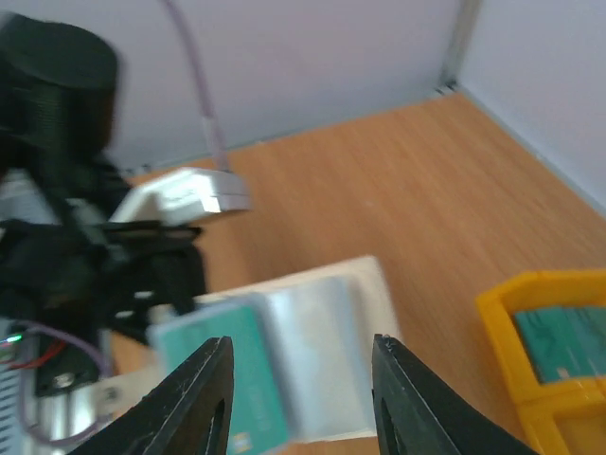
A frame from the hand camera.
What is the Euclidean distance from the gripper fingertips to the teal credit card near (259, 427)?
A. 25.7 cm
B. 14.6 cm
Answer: B. 14.6 cm
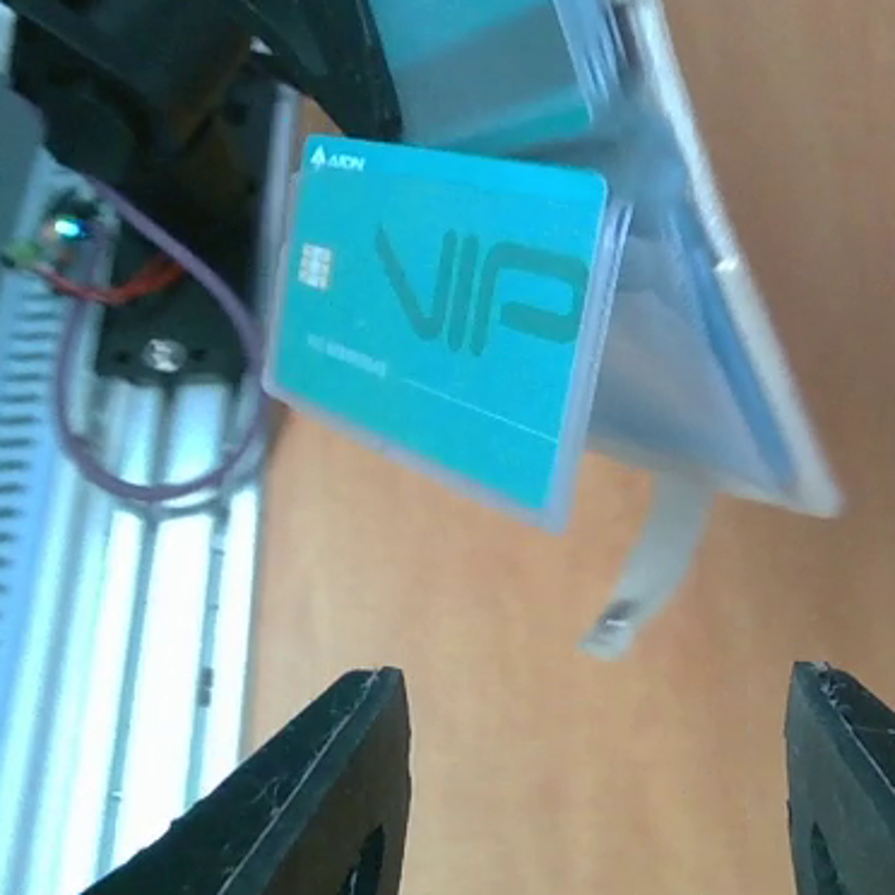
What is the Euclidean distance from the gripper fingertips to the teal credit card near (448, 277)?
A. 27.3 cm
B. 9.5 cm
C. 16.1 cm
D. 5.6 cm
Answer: B. 9.5 cm
